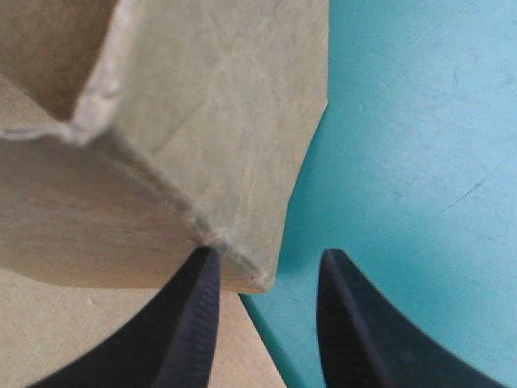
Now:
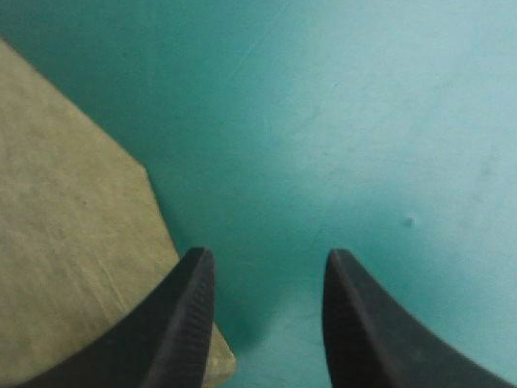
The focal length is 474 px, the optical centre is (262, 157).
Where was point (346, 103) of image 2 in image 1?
out of view
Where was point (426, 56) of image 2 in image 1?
out of view
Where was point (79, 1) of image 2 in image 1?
out of view
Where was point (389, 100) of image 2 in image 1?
out of view
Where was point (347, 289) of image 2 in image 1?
on the gripper
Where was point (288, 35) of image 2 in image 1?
out of view
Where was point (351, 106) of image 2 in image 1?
out of view
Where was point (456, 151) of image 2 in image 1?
out of view
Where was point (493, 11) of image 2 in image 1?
out of view
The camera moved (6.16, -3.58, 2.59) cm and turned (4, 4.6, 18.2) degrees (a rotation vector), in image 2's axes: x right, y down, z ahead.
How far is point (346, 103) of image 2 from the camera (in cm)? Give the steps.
In image 1: out of view, so can't triangulate
Depth ≈ 21.3 cm
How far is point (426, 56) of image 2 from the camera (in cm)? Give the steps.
In image 1: out of view, so can't triangulate
Depth ≈ 20.7 cm
